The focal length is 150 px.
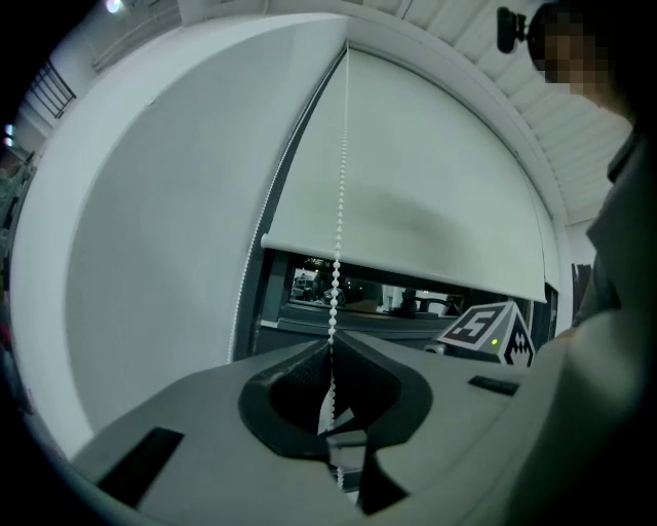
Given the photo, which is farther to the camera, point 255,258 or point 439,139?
point 439,139

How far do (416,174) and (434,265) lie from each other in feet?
0.695

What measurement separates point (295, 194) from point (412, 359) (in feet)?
0.851

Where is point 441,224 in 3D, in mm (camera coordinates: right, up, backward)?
(250, 83, -291)

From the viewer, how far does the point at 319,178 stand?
255 mm

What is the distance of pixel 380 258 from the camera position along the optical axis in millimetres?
251

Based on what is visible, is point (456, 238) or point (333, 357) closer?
point (333, 357)

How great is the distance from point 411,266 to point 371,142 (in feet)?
0.946

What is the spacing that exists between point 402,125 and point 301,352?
55.3cm

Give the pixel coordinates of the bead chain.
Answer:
(336,265)

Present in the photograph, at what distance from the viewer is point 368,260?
0.247 meters

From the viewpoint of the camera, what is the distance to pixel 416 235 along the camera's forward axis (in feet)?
0.893

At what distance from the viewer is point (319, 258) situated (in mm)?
246

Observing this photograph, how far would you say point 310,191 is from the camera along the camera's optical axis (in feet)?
0.815

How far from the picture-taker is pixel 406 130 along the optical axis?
326mm

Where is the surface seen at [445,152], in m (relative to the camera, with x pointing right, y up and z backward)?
(0.355, 0.334, -0.344)

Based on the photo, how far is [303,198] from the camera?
24.4 centimetres

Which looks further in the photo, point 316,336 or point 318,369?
point 316,336
